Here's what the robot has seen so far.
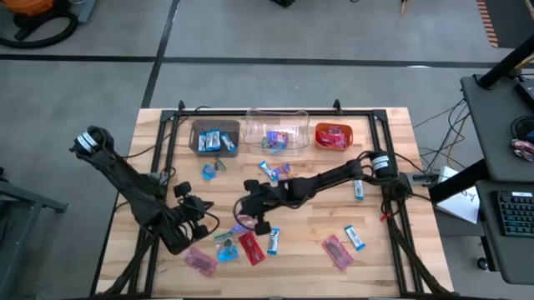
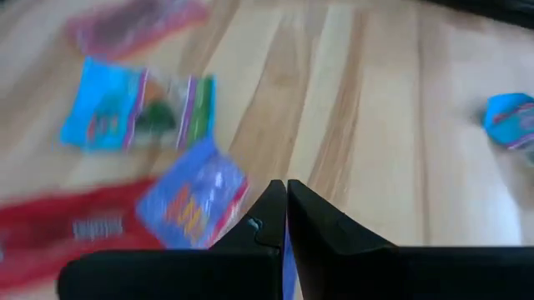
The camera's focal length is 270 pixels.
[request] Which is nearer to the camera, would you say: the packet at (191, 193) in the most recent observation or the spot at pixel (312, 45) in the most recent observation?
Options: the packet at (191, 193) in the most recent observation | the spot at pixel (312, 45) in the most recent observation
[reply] the packet at (191, 193) in the most recent observation
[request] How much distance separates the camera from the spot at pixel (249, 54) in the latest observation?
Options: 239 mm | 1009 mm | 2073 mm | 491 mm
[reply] 239 mm
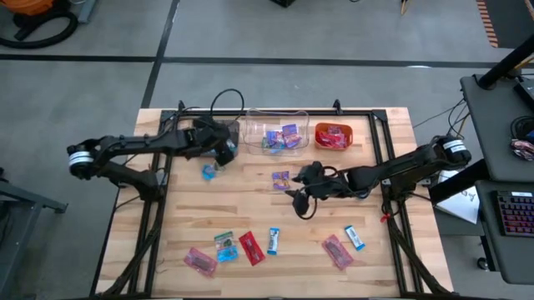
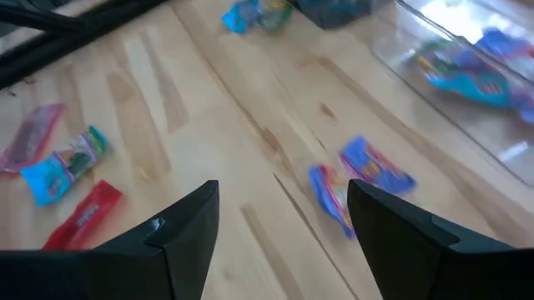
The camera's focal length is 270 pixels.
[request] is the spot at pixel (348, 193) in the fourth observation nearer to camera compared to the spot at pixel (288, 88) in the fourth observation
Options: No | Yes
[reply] Yes
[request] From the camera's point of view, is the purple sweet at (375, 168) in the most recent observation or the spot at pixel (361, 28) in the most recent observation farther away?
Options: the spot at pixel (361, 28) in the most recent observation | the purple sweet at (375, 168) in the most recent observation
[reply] the spot at pixel (361, 28) in the most recent observation
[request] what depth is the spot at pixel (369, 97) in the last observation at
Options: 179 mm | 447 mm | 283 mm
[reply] 283 mm
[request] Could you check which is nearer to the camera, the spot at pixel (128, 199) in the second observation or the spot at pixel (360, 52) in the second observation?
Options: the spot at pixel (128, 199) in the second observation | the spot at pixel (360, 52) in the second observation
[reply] the spot at pixel (128, 199) in the second observation
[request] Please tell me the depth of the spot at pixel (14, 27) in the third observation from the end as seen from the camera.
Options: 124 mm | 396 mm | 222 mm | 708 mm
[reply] 222 mm
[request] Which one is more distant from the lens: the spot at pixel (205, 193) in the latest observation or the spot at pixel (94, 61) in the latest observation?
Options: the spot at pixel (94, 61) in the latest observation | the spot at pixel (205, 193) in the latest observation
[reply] the spot at pixel (94, 61) in the latest observation
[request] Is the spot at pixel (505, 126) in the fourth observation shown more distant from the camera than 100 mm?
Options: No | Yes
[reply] Yes
